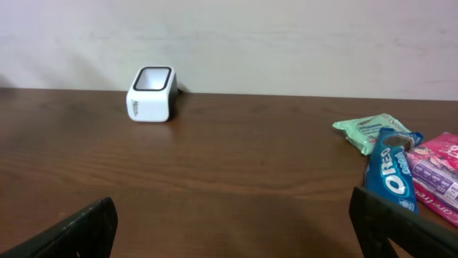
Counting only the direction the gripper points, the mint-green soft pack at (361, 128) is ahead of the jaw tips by 30cm.
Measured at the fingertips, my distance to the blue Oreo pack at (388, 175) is 30cm.
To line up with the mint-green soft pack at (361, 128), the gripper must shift right.
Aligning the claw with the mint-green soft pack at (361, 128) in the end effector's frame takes 24cm right and 10cm down.
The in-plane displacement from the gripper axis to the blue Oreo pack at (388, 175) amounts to 21cm right and 11cm down.
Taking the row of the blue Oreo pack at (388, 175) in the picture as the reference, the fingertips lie below it.
